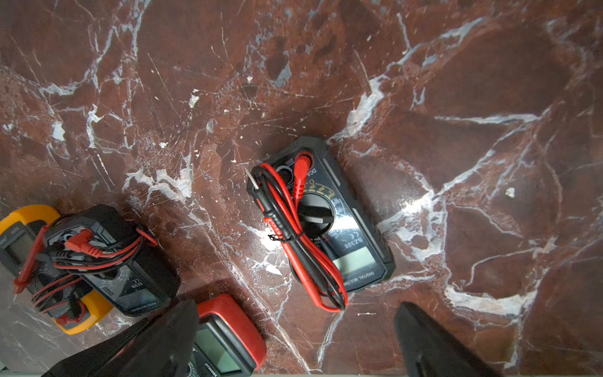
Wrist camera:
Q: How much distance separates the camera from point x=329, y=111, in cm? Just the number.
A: 15.3
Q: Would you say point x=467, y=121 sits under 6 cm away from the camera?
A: No.
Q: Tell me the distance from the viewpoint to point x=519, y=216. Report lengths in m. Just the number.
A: 0.152
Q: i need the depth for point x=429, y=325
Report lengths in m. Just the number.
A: 0.077
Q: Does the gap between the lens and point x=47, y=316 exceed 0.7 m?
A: No.
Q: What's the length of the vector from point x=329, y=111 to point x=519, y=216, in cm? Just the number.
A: 15.4
